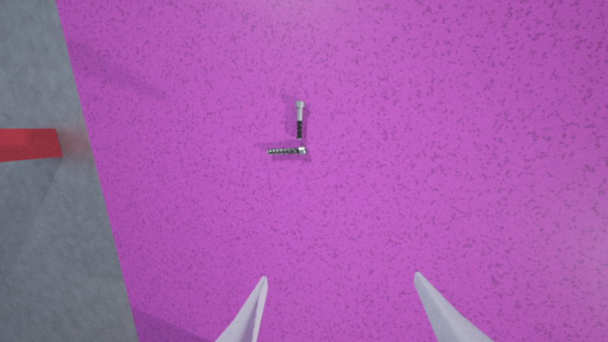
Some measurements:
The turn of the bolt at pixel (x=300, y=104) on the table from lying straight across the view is 88 degrees.
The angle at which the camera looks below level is 69 degrees.
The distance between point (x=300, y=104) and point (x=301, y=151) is 2 inches.
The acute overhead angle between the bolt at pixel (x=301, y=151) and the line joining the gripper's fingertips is 2 degrees.
